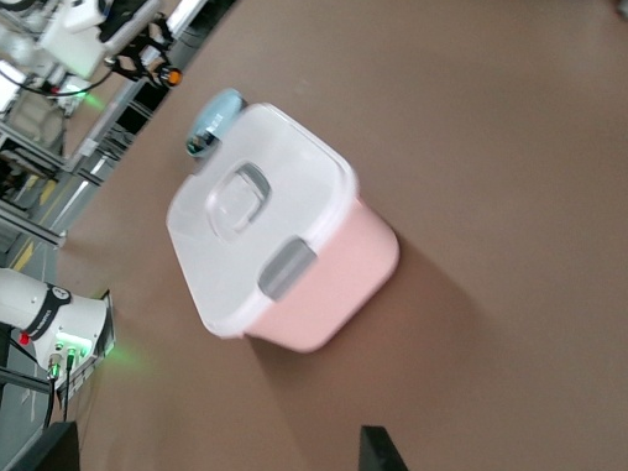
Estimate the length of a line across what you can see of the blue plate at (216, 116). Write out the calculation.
Actual span ≈ 18.4 cm
Edges: (190, 154), (237, 90)
Apparent span = sqrt((237 - 190)^2 + (154 - 90)^2) = 79 px
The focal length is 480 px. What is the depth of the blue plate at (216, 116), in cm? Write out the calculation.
Depth = focal length * actual span / apparent span = 480 * 18.4 / 79 = 111.8 cm
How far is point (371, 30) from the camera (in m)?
0.852
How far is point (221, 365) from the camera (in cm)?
73.0
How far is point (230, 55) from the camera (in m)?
1.304
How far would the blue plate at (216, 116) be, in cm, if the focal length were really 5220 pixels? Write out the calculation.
Depth = focal length * actual span / apparent span = 5220 * 18.4 / 79 = 1215.8 cm
